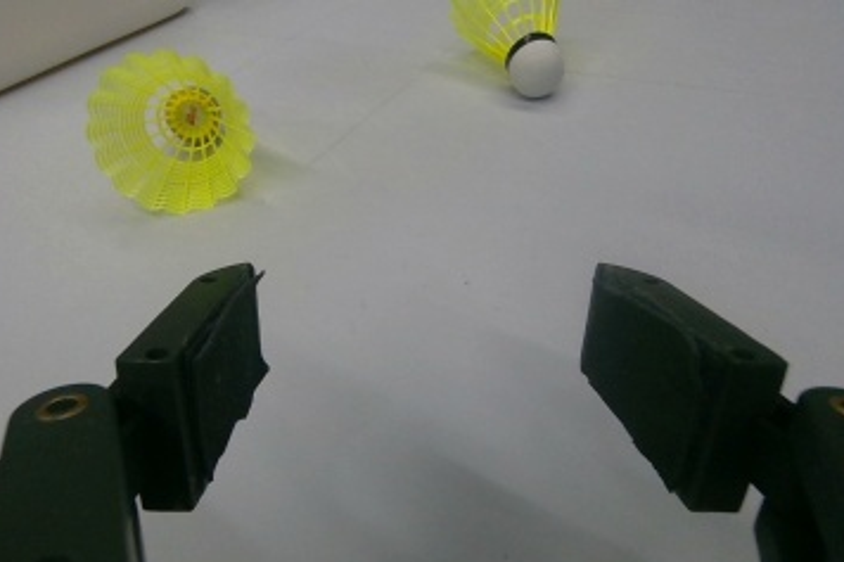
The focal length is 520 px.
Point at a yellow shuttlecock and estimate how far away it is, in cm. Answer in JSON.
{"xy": [169, 136], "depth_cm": 24.3}
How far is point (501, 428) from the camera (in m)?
0.134
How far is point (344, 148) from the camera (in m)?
0.247
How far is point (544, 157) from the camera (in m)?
0.223
